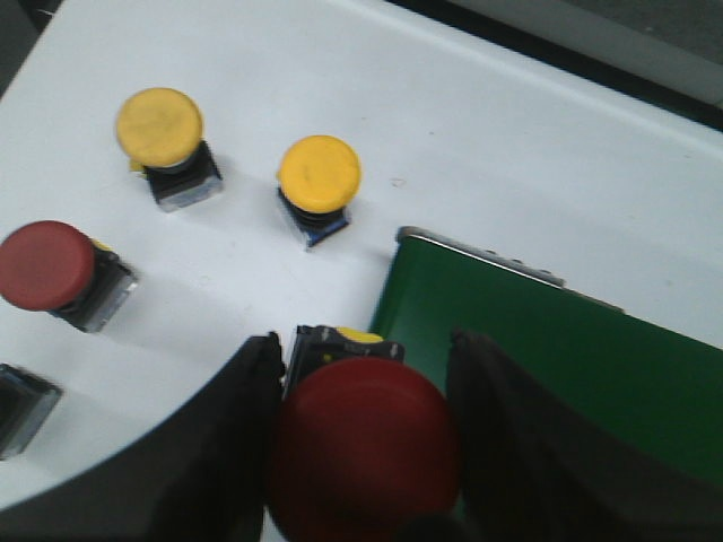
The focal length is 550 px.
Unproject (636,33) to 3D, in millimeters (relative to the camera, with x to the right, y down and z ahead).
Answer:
(159, -124, 325)

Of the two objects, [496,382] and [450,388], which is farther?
[450,388]

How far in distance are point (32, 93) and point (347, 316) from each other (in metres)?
0.222

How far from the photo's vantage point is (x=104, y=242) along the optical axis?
1.001 ft

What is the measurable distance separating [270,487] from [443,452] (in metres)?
0.034

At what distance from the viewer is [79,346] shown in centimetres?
29.1

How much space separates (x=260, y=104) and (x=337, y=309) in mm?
134

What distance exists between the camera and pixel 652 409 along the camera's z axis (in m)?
0.254

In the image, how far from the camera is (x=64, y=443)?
279 mm

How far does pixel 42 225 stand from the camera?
0.231 metres

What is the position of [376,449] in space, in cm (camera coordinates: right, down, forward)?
(0.3, 3.8, 10.4)

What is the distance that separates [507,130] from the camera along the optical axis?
355mm

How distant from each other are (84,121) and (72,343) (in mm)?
126

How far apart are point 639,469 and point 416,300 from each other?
181 mm

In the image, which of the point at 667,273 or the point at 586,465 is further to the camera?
the point at 667,273

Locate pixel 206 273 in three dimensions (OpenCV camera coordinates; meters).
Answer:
(-0.087, 0.016, 0.309)

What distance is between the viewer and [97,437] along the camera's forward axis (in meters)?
0.282

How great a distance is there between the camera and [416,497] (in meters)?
0.103

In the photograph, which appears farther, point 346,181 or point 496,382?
point 346,181

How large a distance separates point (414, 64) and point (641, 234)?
17.9 cm

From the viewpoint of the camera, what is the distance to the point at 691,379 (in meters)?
0.260

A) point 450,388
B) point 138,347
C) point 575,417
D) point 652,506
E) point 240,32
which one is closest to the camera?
point 652,506

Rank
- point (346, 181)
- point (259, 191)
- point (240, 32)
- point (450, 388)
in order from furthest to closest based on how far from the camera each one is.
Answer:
point (240, 32) → point (259, 191) → point (346, 181) → point (450, 388)
